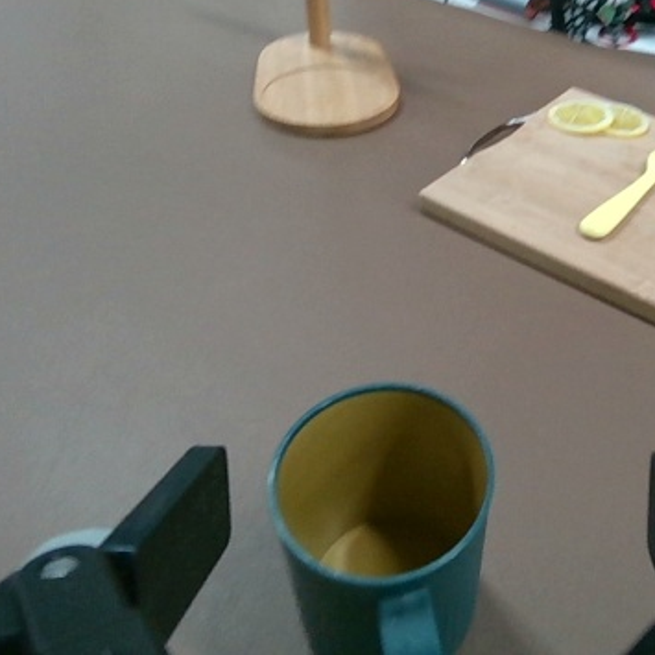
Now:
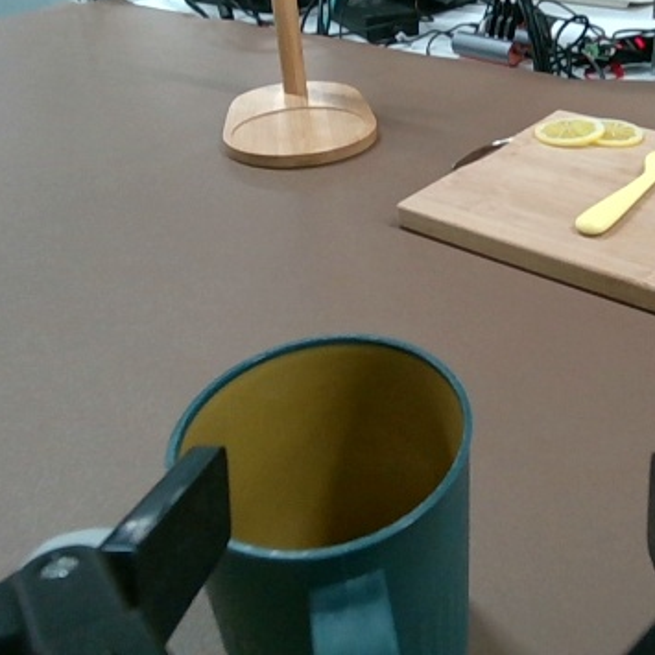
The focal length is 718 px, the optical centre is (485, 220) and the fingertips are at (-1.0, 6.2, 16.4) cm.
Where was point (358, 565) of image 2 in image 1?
[412, 587]
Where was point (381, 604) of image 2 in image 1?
[427, 613]
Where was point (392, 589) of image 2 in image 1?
[434, 601]
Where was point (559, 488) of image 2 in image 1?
[555, 480]
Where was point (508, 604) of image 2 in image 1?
[511, 577]
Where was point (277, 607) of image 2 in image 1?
[345, 607]
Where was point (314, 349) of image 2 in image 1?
[360, 396]
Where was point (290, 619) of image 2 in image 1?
[358, 616]
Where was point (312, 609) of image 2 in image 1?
[380, 615]
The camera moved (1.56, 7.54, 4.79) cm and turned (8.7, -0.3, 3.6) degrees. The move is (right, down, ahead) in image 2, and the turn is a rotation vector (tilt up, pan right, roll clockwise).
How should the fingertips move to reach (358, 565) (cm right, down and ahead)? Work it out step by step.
Match in image 1: (412, 587)
Lens distortion: small
With the camera's turn undone = (412, 587) rotated by (-8.7, 0.3, -3.6) degrees = (438, 741)
Shift in y = 741 - 565 = 176 px
Pixels from centre = 741 - 220 = 521 px
Depth = (focal length · move down - pixels from centre · move ahead) / shift = (718 · 7.54 - 521 · 4.79) / 176 = (5413.72 - 2495.59) / 176 = 2918.13 / 176 = 16.6 cm
Right of the camera = (x - centre x) · depth / focal length = (358 - 485) · 16.6 / 718 = -2.9 cm
Down from the camera = (y - centre y) · depth / focal length = (565 - 220) · 16.6 / 718 = 8.0 cm
Offset = (right, down, depth) - fingertips = (-2.9, 8.0, 16.6) - (-1.0, 6.2, 16.4) = (-1.9, 1.8, 0.2) cm
Between the fingers? maybe
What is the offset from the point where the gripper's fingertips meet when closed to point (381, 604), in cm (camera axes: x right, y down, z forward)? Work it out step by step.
Match in image 1: (427, 613)
Lens distortion: small
With the camera's turn undone = (427, 613) rotated by (-8.7, 0.3, -3.6) degrees = (456, 772)
Shift in y = 772 - 604 = 168 px
Pixels from centre = 772 - 220 = 552 px
Depth = (focal length · move down - pixels from centre · move ahead) / shift = (718 · 7.54 - 552 · 4.79) / 168 = (5413.72 - 2644.08) / 168 = 2769.64 / 168 = 16.5 cm
Right of the camera = (x - centre x) · depth / focal length = (381 - 485) · 16.5 / 718 = -2.4 cm
Down from the camera = (y - centre y) · depth / focal length = (604 - 220) · 16.5 / 718 = 8.8 cm
Offset = (right, down, depth) - fingertips = (-2.4, 8.8, 16.5) - (-1.0, 6.2, 16.4) = (-1.4, 2.6, 0.1) cm
Between the fingers? no
